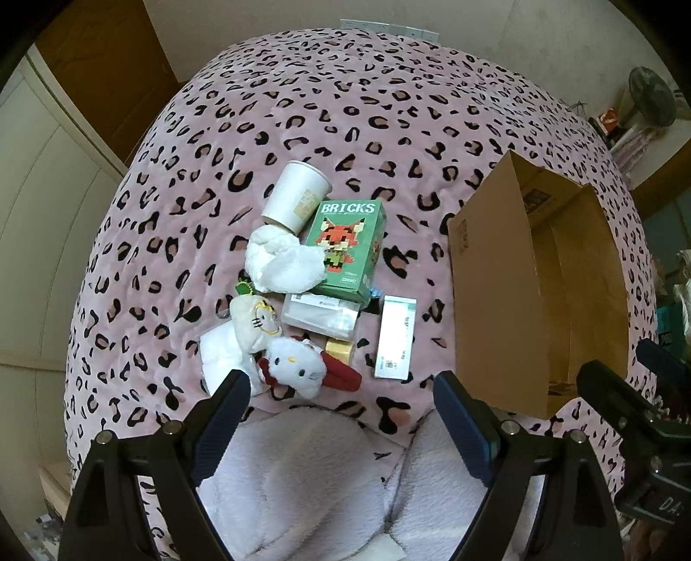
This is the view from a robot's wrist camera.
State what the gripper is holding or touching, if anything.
The gripper does not appear to be holding anything.
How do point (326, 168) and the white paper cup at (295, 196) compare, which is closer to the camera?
The white paper cup at (295, 196).
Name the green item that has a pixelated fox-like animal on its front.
A box of toy bricks
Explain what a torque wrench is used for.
A torque wrench is used to tighten a bolt or nut to a specific torque.
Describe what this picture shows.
A pair of black robot arms reaches over a bed with a pink leopard-print cover, where plush toys, small boxes, a paper cup and other items lie beside an open cardboard box.
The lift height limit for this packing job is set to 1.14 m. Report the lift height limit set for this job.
1.14 m
